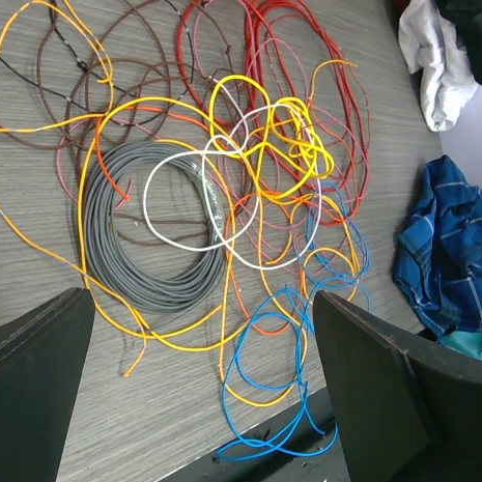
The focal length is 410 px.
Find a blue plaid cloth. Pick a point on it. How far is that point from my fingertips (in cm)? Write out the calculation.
Where the fingertips would meet: at (202, 300), depth: about 14.9 cm
Blue plaid cloth: at (466, 272), depth: about 50.5 cm
Forward = object depth - fingertip depth = 50.5 - 14.9 = 35.6 cm
Right of the fingertips: about 32.3 cm
Down from the fingertips: about 0.8 cm
Straight-line distance = sqrt(forward^2 + right^2 + down^2) = sqrt(35.6^2 + 32.3^2 + 0.8^2) = 48.1 cm
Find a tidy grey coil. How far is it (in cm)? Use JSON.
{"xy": [149, 292], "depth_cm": 27.2}
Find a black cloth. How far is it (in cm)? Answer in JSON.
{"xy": [481, 23], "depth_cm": 52.2}
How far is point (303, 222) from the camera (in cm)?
40.0
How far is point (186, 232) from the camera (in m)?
0.31
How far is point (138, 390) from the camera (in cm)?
26.6
